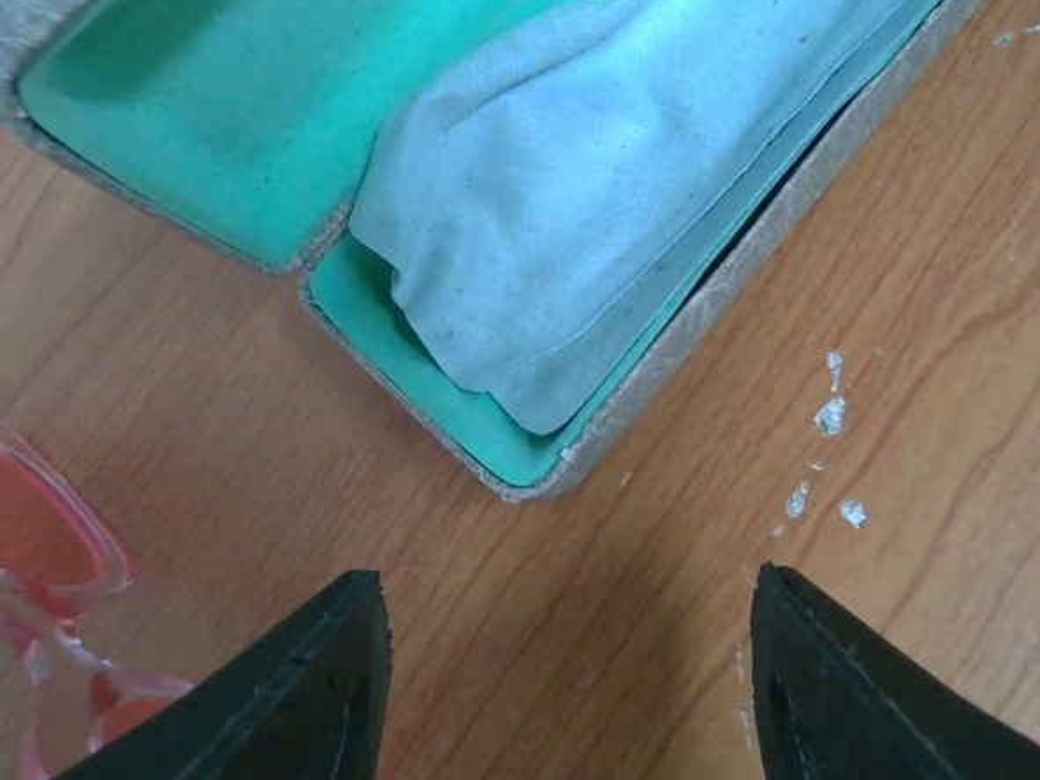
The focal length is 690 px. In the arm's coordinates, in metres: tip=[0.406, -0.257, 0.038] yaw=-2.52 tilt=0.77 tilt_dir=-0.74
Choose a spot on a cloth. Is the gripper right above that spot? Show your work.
Cloth: pixel (541, 191)
Where the gripper would land: (598, 608)
Error right in the picture ≈ -0.008 m
Error up in the picture ≈ 0.077 m
Picture right, in the arm's axes = (cos(yaw), sin(yaw)) = (cos(-2.52), sin(-2.52)) = (-0.813, -0.582)
Picture up, in the arm's axes = (-sin(yaw), cos(yaw)) = (0.582, -0.813)
Move = error right · picture right + error up · picture up = -0.008 · (-0.813, -0.582) + 0.077 · (0.582, -0.813) = (0.051, -0.058) m
Target = tip + move = (0.406, -0.257) + (0.051, -0.058) = (0.457, -0.315) m
Distance to move = √(0.051² + (-0.058)²) = 0.077 m
Lined up (within 0.02 m)? 0.077 ≥ 0.02, so no
